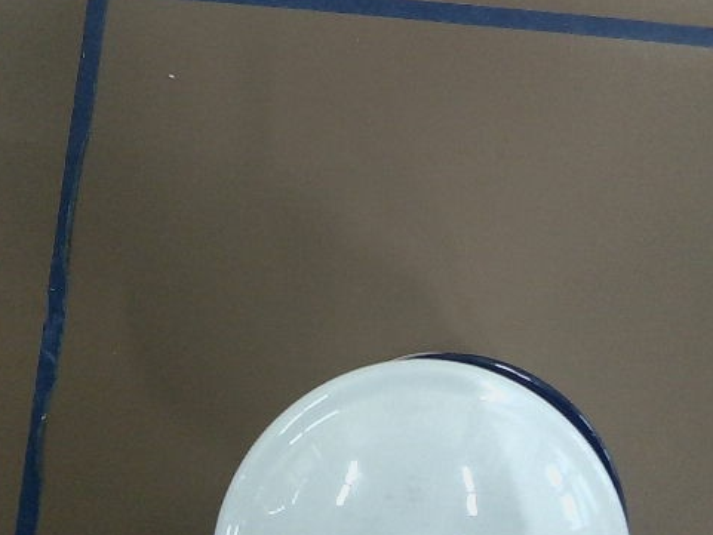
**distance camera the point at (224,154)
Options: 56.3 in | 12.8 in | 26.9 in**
12.8 in

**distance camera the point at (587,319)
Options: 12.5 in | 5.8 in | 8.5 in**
12.5 in

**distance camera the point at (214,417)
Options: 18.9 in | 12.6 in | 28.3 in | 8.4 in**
12.6 in

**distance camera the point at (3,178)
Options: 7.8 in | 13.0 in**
13.0 in

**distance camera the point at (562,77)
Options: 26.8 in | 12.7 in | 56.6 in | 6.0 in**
12.7 in

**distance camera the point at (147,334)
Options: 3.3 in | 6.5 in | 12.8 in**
12.8 in

